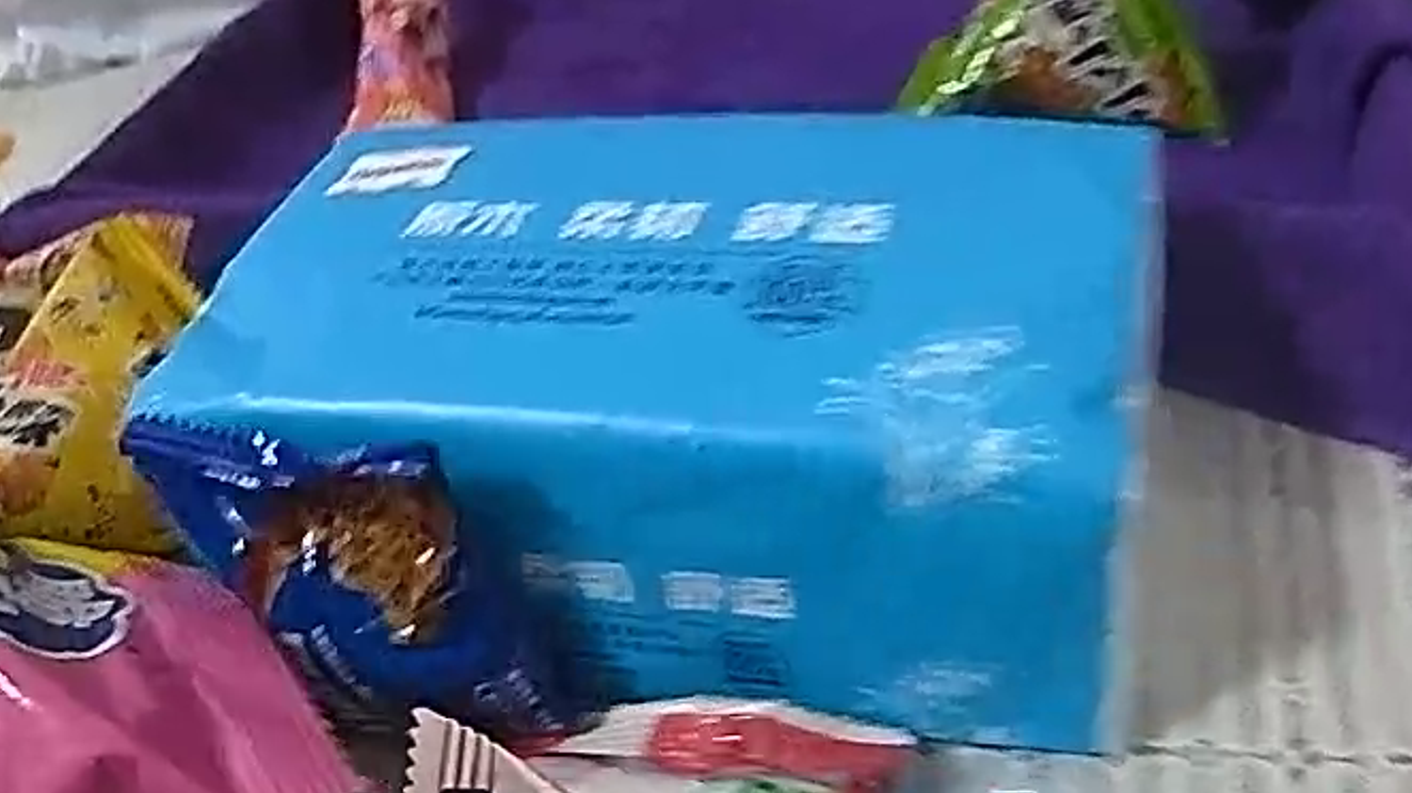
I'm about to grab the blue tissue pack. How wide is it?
9.6 centimeters.

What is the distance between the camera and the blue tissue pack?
16.6 centimeters.

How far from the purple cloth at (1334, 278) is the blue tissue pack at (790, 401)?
11.3 centimeters.

